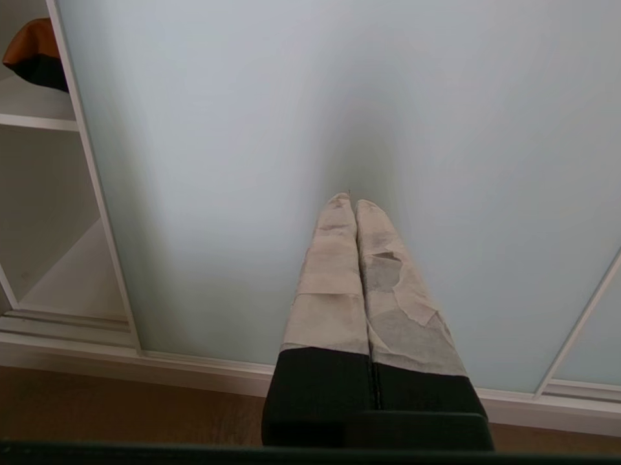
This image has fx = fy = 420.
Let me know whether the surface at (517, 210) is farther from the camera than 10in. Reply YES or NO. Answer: YES.
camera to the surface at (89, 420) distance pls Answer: Around 33.8in.
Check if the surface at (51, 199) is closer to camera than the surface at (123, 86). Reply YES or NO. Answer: NO.
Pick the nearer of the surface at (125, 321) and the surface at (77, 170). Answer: The surface at (125, 321).
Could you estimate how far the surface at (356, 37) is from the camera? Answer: Around 20.0in.
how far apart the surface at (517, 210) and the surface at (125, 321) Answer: Around 33.3in.
